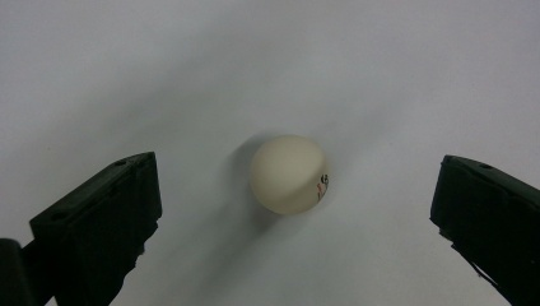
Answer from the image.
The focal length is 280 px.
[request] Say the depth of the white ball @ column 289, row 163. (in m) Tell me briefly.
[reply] The white ball @ column 289, row 163 sits 0.123m from the camera.
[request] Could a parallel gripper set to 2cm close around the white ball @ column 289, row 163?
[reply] no
